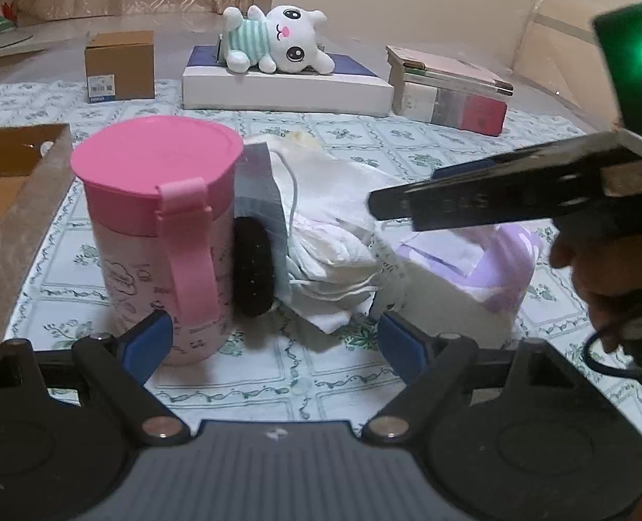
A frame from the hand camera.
Check the photo: how much farther is point 302,41 than point 551,231, in centimeters? Answer in JSON. Answer: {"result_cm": 10.5}
If you measured from the camera, would point 256,38 or point 230,253 be closer? Answer in JSON. Answer: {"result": "point 230,253"}
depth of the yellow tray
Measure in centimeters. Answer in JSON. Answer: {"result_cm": null}
is there a green-patterned tablecloth here
Answer in JSON. Answer: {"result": true}
Where in the image can you see a striped shirt? Answer in JSON. Answer: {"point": [248, 39]}
